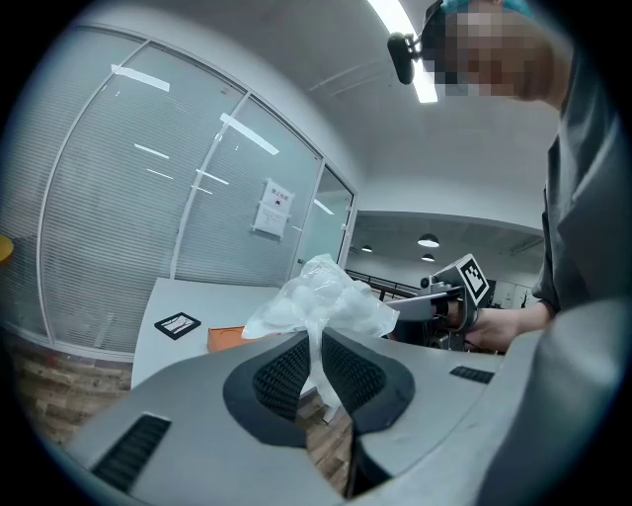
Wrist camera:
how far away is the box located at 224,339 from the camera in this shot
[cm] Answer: Estimated at 39 centimeters.
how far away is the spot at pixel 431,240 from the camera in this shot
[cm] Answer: Estimated at 293 centimeters.
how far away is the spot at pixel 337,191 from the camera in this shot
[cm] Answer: Estimated at 211 centimeters.
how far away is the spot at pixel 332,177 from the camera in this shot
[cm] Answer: Estimated at 197 centimeters.
